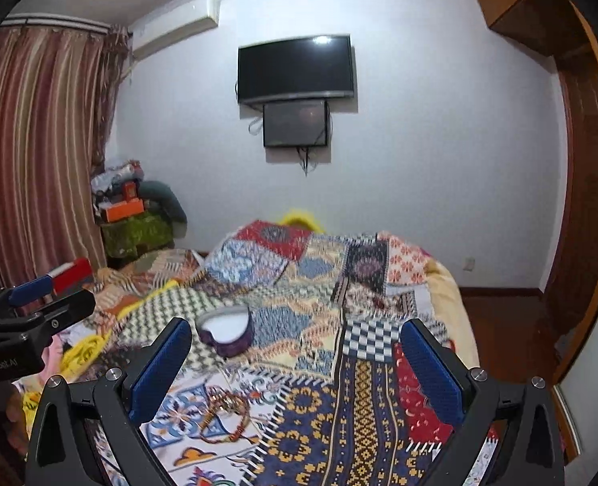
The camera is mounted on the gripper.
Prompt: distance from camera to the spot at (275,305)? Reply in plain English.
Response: Roughly 0.48 m.

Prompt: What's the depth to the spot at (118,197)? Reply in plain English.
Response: 1.37 m.

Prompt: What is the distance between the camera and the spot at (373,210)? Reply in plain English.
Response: Its depth is about 1.50 m.

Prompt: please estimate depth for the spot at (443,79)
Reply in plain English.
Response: Looks like 1.11 m.

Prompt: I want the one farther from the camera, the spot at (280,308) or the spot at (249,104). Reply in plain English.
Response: The spot at (249,104) is deeper.

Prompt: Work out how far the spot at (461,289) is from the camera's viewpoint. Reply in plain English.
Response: Approximately 1.50 m.

